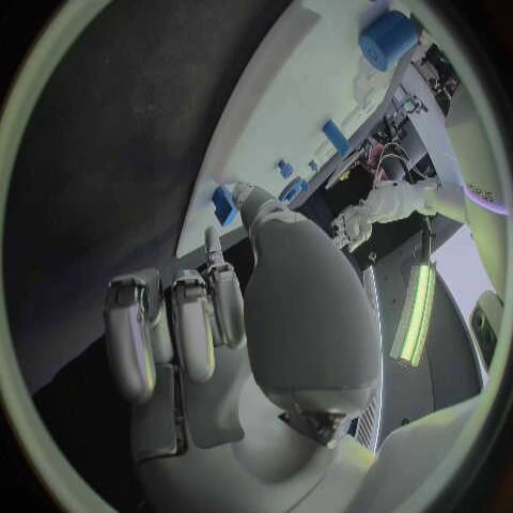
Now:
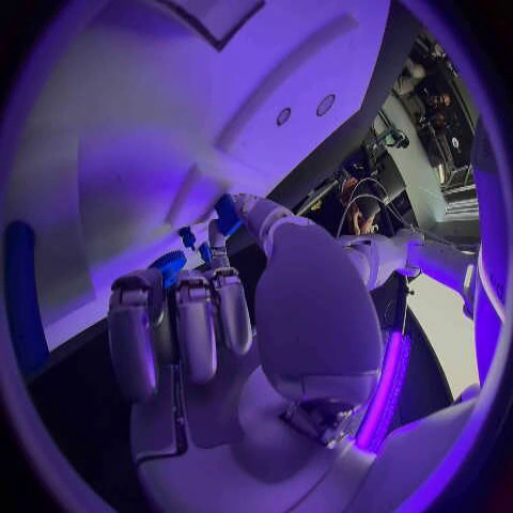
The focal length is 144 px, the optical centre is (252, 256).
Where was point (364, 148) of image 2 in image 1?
[386, 117]
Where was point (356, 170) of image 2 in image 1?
[381, 137]
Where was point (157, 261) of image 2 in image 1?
[294, 179]
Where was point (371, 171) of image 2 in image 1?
[392, 137]
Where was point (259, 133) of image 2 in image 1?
[351, 122]
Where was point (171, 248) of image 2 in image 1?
[300, 173]
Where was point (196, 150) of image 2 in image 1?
[338, 125]
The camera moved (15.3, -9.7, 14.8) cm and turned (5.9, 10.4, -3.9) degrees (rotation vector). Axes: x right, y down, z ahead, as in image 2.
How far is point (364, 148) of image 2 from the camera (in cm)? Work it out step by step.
Same point in image 1: (386, 117)
Lens distortion: too large to triangulate
Depth by eye ~ 34.5 cm
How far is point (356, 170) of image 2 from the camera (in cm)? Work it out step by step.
Same point in image 1: (381, 137)
Lens distortion: too large to triangulate
Depth by eye ~ 45.3 cm
